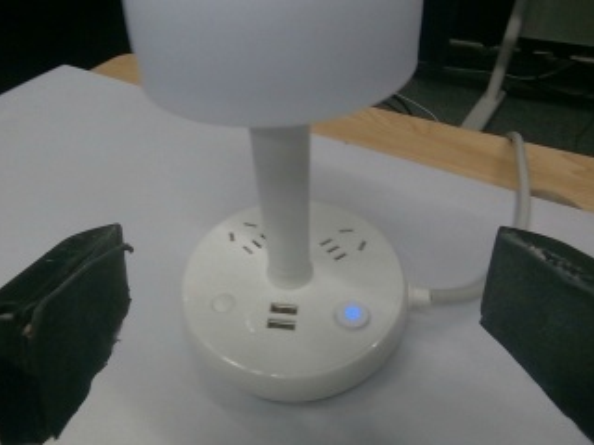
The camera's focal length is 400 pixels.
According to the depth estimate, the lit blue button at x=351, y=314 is 19.1 cm from the camera.
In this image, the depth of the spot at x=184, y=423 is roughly 18.6 cm.
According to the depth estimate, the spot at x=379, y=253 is 22.0 cm from the camera.
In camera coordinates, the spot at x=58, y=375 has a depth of 6.1 cm.
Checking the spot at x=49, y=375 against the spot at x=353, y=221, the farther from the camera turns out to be the spot at x=353, y=221.
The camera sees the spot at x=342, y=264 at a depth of 21.4 cm.
